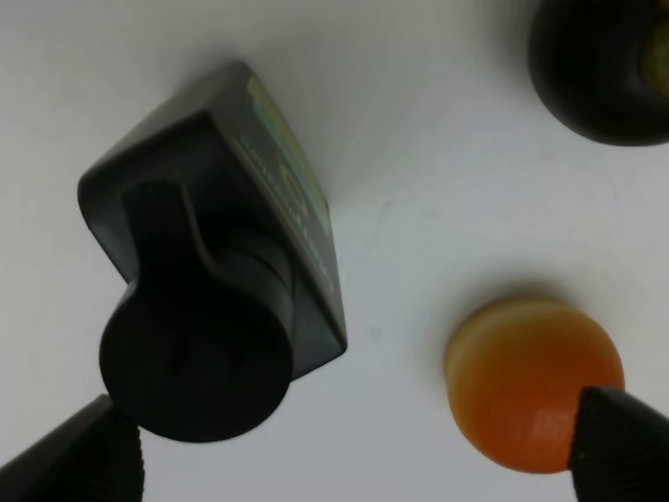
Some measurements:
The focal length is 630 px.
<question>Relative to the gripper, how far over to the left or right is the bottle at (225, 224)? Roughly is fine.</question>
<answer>3 cm left</answer>
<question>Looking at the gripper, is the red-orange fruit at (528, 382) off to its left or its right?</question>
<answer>right</answer>
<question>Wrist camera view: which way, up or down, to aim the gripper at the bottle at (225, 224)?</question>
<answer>up</answer>
